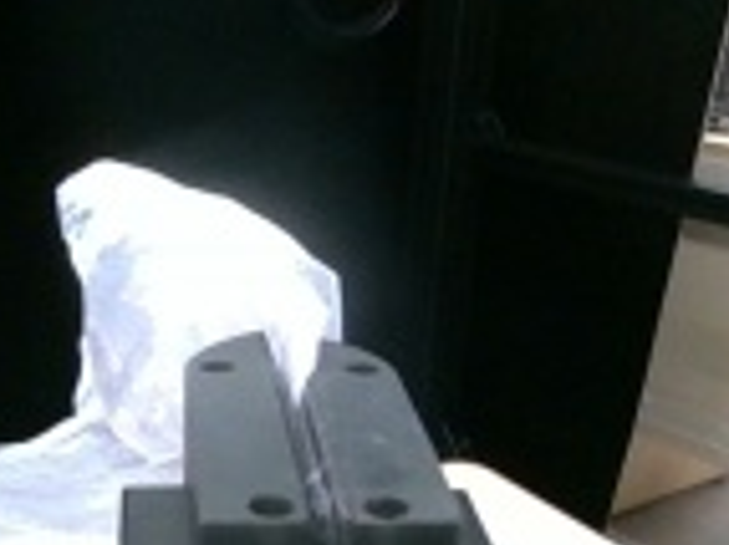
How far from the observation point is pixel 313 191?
157.1cm

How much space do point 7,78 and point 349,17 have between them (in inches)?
19.36

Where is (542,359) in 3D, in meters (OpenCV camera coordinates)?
(0.244, 0.125, 1.617)

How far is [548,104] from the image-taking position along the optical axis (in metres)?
1.532

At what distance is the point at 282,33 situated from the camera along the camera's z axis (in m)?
1.481

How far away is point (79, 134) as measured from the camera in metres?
1.319

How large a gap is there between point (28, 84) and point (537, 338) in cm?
78.8

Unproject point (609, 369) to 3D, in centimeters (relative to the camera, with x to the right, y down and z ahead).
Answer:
(32.0, 13.3, 155.2)

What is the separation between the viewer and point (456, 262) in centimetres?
163.0

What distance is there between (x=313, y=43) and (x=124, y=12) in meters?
0.287

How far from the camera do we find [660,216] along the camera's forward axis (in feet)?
4.783

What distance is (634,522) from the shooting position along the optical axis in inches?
85.12

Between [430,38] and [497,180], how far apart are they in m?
0.217

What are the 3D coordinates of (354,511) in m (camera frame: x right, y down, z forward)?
(-0.001, 0.018, 0.082)

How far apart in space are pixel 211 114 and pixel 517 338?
0.549 metres

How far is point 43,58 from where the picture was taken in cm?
126.8

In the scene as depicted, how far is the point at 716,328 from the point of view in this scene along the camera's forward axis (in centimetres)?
182.7
